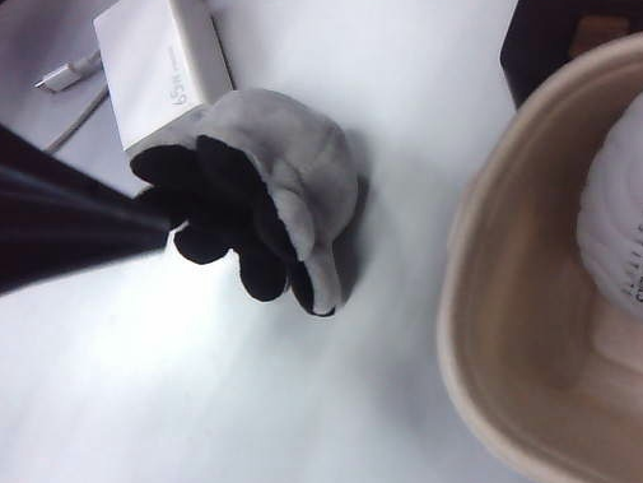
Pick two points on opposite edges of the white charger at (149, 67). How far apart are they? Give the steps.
Physical span: about 4.9 cm
Edge pixels: (107, 80), (220, 47)
Span in the image = sqrt((220 - 107)^2 + (80 - 47)^2) = 118 px
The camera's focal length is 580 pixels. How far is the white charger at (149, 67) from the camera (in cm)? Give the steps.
Depth = focal length * physical span / span in the image = 580 * 4.9 / 118 = 24.1 cm
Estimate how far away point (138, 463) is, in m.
0.25
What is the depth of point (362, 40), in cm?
23.4
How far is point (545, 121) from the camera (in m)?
0.15
